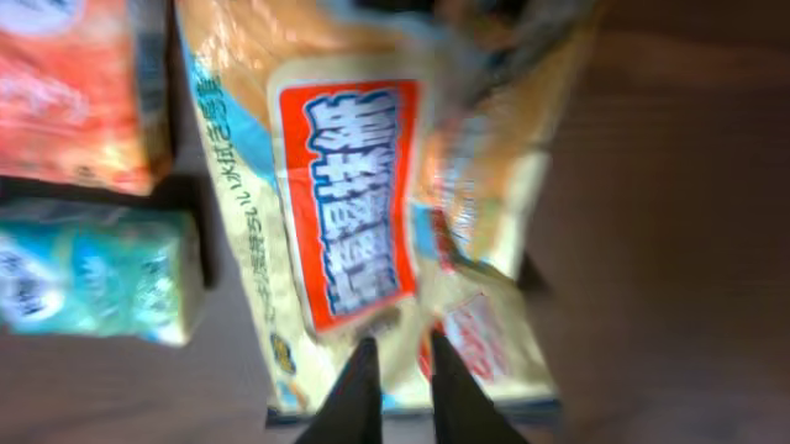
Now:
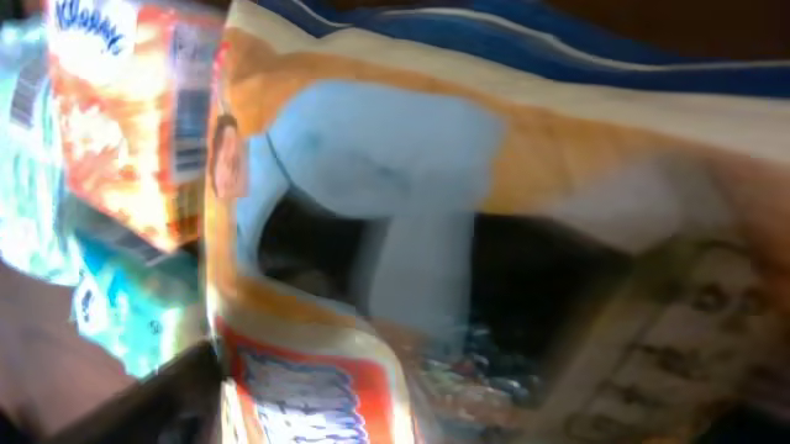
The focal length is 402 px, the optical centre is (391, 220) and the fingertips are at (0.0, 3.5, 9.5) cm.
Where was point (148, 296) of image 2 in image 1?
[132, 244]
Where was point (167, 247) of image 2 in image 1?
[140, 191]
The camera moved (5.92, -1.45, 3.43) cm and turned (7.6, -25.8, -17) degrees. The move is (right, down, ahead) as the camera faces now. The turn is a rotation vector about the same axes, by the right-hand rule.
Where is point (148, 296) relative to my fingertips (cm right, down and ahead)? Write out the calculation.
Match in image 1: (132, 244)
Lens distortion: small
Corrected for the turn = (132, 244) rotated by (-7.6, 25.8, 17) degrees = (335, 249)
Disparity in x = 335 − 148 = 187 px
Pixels from centre = 335 − 391 = -56 px
Depth = (focal length × move right − pixels from centre × move ahead) / disparity = (402 × 5.92 − (-56) × 3.43) / 187 = (2379.84 − (-192.08)) / 187 = 2571.92 / 187 = 13.8 cm
Right of the camera = (x − centre x) × depth / focal length = (148 − 391) × 13.8 / 402 = -8.3 cm
Down from the camera = (y − centre y) × depth / focal length = (296 − 220) × 13.8 / 402 = 2.6 cm
From the fingertips = (right, down, depth) − fingertips = (-8.3, 2.6, 13.8) − (0.0, 3.5, 9.5) = (-8.3, -0.9, 4.3) cm
Is that point where the fingertips would close? no
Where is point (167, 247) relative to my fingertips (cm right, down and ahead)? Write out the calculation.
Match in image 1: (140, 191)
Lens distortion: small
Corrected for the turn = (140, 191) rotated by (-7.6, 25.8, 17) degrees = (355, 208)
Disparity in x = 355 − 167 = 188 px
Pixels from centre = 355 − 391 = -36 px
Depth = (focal length × move right − pixels from centre × move ahead) / disparity = (402 × 5.92 − (-36) × 3.43) / 188 = (2379.84 − (-123.48)) / 188 = 2503.32 / 188 = 13.3 cm
Right of the camera = (x − centre x) × depth / focal length = (167 − 391) × 13.3 / 402 = -7.4 cm
Down from the camera = (y − centre y) × depth / focal length = (247 − 220) × 13.3 / 402 = 0.9 cm
From the fingertips = (right, down, depth) − fingertips = (-7.4, 0.9, 13.3) − (0.0, 3.5, 9.5) = (-7.4, -2.6, 3.8) cm
Is that point where the fingertips would close? no
